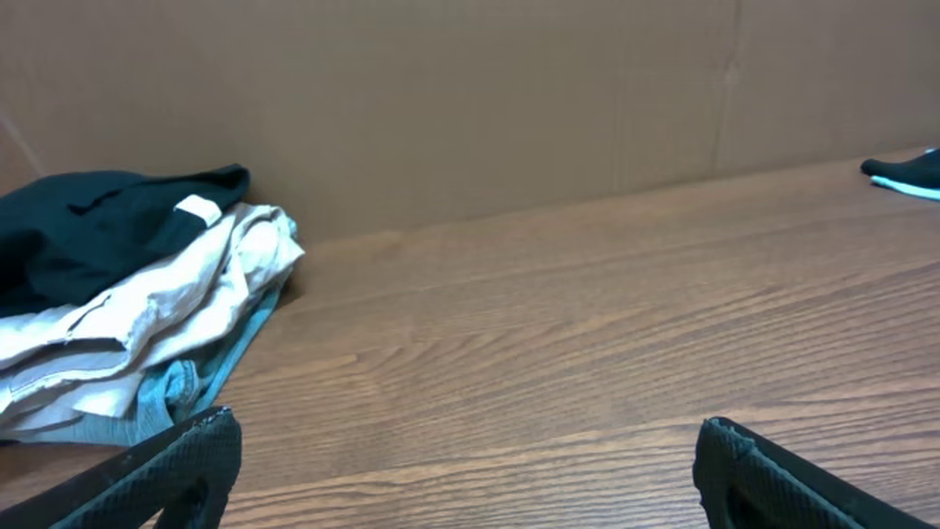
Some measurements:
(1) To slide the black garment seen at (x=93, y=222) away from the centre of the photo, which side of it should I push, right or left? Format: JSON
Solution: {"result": "right"}
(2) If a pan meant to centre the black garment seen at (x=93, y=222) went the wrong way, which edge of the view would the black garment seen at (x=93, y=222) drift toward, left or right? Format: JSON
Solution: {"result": "left"}
